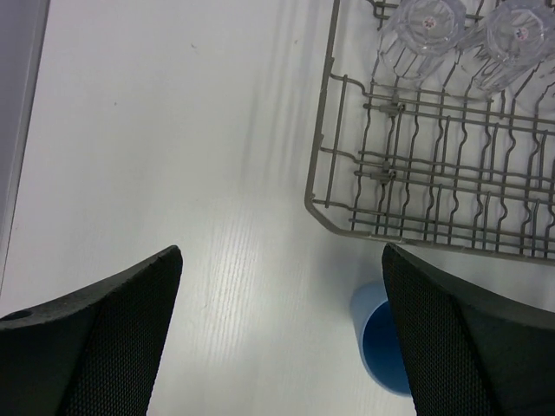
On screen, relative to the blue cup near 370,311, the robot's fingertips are higher.
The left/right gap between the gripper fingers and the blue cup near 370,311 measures 7.5 centimetres right.
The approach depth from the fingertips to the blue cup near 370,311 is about 3.3 centimetres.
